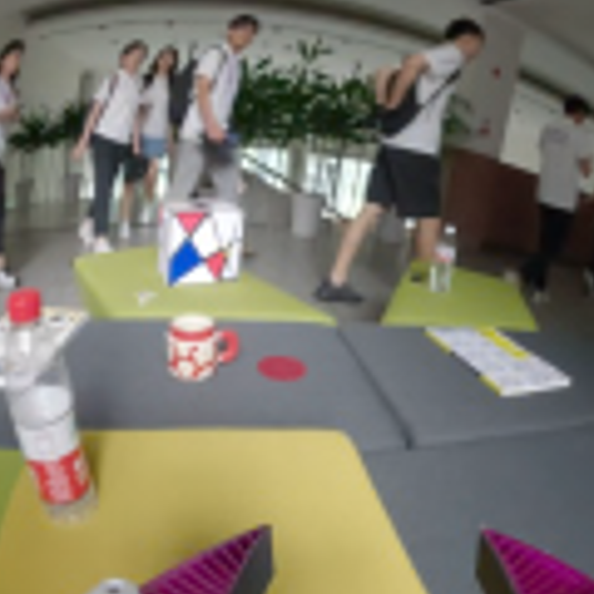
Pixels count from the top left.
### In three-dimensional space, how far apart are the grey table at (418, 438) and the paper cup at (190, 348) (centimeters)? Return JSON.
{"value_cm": 39.8}

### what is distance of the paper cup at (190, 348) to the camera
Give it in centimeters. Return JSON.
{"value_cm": 70.6}

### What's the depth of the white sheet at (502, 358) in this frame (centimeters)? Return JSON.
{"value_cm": 92.3}

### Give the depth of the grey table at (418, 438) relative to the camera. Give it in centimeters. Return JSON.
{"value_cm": 63.1}

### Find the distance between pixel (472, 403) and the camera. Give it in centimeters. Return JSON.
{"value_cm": 73.9}

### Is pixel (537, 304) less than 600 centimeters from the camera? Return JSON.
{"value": true}

